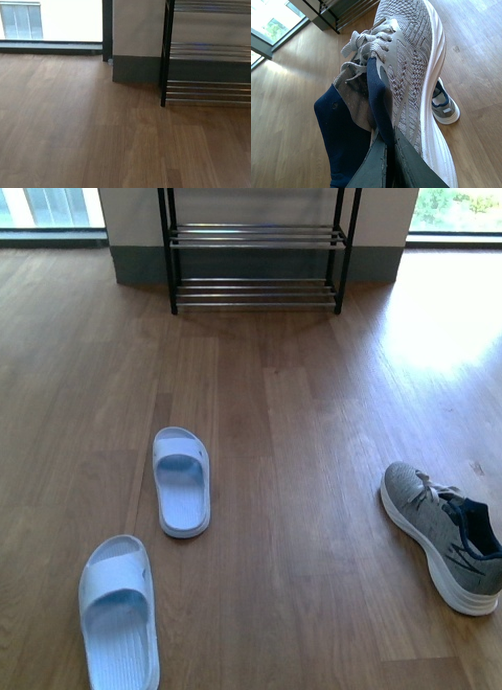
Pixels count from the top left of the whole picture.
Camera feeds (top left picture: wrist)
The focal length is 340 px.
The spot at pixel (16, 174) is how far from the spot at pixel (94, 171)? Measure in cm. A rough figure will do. They're about 21 centimeters apart.
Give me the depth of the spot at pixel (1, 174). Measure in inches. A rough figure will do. 35 inches or so.
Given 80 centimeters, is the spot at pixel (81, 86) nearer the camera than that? No.
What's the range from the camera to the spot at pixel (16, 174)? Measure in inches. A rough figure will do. 35 inches or so.
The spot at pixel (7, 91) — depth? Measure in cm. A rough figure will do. The depth is 141 centimeters.
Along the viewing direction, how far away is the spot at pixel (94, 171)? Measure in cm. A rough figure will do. Roughly 91 centimeters from the viewpoint.
